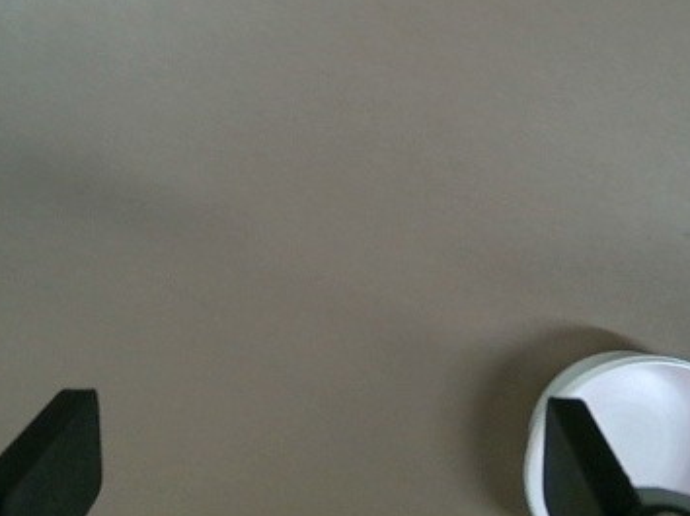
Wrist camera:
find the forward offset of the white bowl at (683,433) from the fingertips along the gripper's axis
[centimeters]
21.9 centimeters
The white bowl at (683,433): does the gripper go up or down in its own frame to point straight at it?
down
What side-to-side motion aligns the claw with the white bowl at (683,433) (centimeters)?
right: 17.3 centimeters
